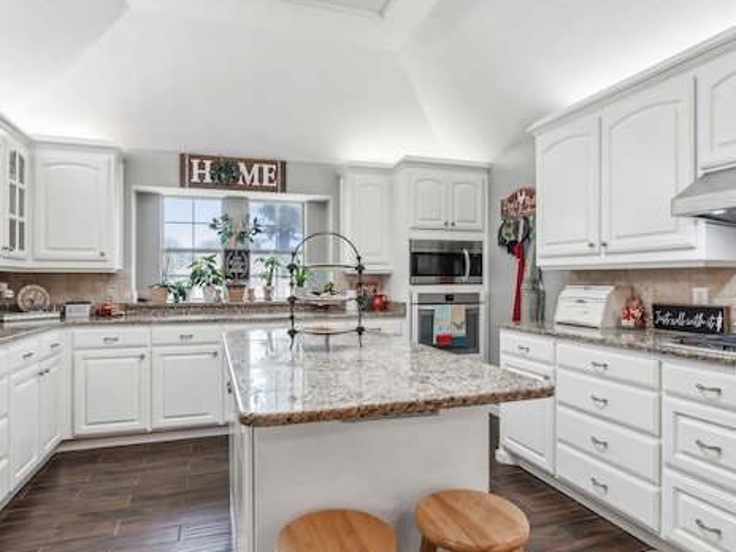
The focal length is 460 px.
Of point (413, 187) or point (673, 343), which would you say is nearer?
point (673, 343)

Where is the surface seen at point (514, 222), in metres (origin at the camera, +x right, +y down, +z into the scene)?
(1.24, -0.45, 3.92)

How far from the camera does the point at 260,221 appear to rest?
14.9 feet

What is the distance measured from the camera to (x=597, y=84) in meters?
3.03

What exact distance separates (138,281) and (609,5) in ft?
13.3

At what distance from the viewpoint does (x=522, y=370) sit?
2857 mm

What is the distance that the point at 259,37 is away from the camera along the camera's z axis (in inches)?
139

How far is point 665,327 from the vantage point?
8.54 ft

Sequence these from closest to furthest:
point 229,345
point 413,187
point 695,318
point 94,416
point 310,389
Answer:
point 310,389 → point 229,345 → point 695,318 → point 94,416 → point 413,187

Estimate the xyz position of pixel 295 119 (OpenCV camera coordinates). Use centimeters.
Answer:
(-65, -140, 417)

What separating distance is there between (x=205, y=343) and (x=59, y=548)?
165cm

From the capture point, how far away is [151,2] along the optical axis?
3157mm

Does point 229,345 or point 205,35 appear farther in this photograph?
point 205,35

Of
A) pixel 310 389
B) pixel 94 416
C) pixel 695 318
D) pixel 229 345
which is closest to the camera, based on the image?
pixel 310 389

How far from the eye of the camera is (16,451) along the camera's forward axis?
250 cm

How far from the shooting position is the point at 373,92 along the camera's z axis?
414 centimetres

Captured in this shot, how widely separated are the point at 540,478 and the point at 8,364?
305 centimetres

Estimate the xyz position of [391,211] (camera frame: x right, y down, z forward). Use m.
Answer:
(0.21, -0.60, 4.35)

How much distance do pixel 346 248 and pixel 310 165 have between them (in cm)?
90

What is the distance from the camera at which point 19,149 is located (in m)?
3.23

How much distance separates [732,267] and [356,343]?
1.91 metres

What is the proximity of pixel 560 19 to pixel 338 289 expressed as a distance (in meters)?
2.77

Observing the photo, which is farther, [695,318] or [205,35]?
[205,35]
